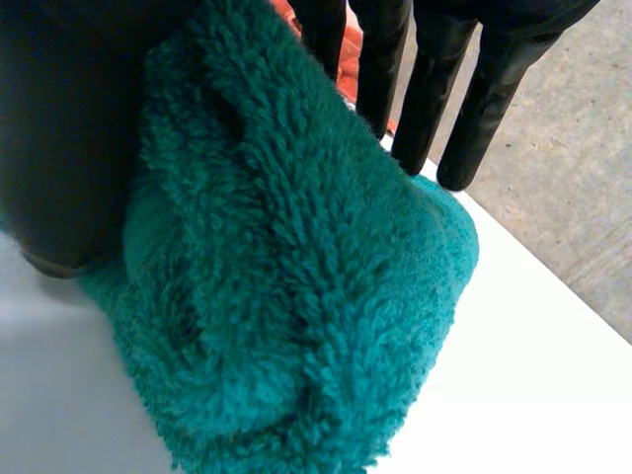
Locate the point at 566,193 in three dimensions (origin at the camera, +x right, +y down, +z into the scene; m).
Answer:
(0.371, -0.060, 0.565)

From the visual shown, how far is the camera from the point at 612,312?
514mm

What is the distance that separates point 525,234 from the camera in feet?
1.958

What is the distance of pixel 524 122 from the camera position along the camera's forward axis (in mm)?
614

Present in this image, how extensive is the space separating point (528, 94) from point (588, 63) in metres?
0.082

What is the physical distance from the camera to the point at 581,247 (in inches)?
21.50

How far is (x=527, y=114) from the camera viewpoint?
611mm

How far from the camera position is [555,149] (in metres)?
0.580

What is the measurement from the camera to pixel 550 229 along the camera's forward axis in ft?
1.884

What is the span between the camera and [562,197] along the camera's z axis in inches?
22.37

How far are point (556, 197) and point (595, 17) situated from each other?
0.264 m

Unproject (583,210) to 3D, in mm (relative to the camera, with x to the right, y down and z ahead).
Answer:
(385, -33, 548)

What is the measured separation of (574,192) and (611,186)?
0.044 meters

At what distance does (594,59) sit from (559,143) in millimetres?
124

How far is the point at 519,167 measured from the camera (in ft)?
2.007

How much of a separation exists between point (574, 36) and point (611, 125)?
154mm

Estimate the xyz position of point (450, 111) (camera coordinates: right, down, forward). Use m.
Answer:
(0.250, -0.222, 0.700)

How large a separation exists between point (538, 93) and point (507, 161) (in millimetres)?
112
